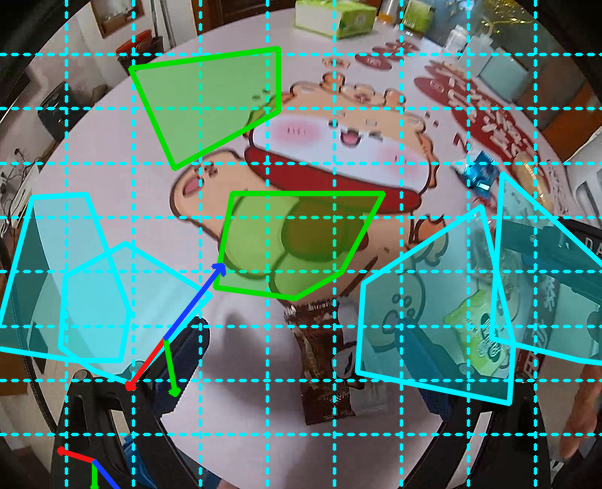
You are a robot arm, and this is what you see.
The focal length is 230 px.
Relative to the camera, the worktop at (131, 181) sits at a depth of 15.5 cm.
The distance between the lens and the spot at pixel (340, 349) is 11.7 cm.
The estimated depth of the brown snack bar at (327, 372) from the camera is 11.4 cm.
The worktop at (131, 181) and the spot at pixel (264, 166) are 12.0 cm apart.
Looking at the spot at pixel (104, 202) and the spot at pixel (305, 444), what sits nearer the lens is the spot at pixel (305, 444).
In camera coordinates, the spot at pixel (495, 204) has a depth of 18.0 cm.
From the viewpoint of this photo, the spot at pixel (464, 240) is 16.3 cm away.
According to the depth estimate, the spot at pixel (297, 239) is 15.1 cm from the camera.
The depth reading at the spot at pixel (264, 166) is 16.5 cm.
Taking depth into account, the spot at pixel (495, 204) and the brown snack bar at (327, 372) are 24.1 cm apart.
